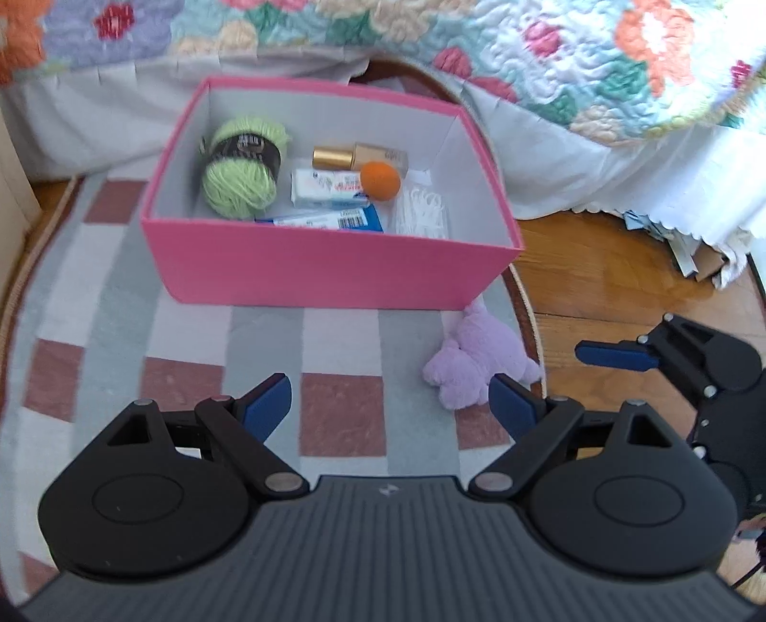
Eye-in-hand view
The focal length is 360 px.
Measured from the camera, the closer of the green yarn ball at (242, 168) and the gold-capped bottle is the green yarn ball.
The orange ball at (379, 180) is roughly 42 millimeters across.
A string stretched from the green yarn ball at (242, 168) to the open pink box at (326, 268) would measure 124 millimeters.
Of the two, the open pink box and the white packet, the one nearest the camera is the open pink box.
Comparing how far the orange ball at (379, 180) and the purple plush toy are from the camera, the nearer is the purple plush toy.
